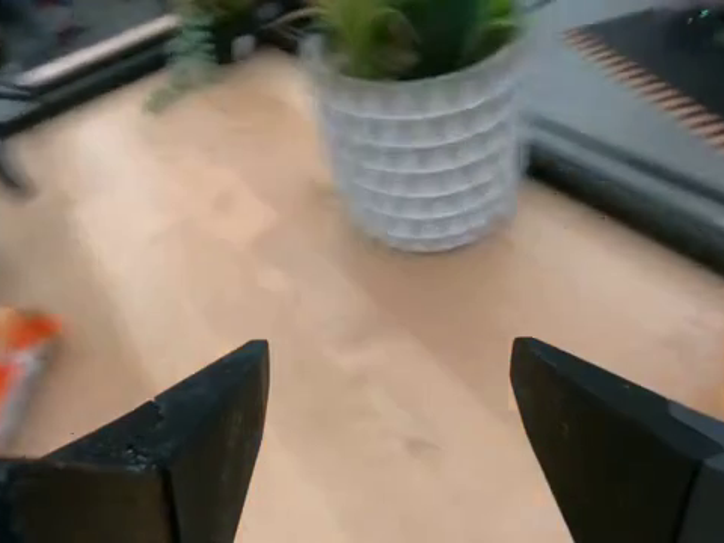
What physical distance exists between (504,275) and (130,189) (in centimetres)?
33.8

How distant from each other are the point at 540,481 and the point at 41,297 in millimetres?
360

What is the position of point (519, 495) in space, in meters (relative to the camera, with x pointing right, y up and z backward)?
(0.071, -0.102, -0.223)

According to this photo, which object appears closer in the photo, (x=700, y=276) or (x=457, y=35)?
(x=457, y=35)

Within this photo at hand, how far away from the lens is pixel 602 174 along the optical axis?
33.1 cm

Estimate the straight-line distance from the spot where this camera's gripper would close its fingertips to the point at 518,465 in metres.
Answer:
0.157

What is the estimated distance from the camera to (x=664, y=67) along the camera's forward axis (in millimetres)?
1927

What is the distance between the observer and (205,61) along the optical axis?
1.781 ft

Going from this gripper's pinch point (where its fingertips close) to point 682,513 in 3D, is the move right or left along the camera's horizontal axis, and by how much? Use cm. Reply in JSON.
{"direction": "right", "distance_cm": 3.4}

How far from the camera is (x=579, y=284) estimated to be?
0.972ft

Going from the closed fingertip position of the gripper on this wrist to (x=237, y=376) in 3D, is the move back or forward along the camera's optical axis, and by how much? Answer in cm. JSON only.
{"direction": "back", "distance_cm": 2.7}

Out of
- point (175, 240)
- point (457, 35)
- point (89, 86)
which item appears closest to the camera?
point (457, 35)

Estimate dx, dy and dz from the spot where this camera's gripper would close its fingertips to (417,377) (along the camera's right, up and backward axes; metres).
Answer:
(0.024, -0.039, -0.161)

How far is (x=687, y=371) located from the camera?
0.250 meters

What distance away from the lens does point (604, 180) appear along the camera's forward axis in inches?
12.85

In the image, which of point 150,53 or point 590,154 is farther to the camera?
point 150,53

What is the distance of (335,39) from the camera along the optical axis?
261 mm

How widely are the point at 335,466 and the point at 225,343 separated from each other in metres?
0.109

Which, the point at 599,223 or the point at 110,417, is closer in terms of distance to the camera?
the point at 110,417

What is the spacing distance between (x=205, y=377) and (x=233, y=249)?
292 mm

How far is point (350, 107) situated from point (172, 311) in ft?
0.599

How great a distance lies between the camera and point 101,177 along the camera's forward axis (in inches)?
18.12

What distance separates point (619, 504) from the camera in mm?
72

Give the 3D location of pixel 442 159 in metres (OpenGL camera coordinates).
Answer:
(0.044, 0.062, -0.272)

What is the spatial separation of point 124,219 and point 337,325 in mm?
231

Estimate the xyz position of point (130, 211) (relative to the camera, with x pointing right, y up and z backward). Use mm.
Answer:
(-202, 52, -415)

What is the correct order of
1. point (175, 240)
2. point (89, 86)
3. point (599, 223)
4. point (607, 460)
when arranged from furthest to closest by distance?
1. point (89, 86)
2. point (175, 240)
3. point (599, 223)
4. point (607, 460)
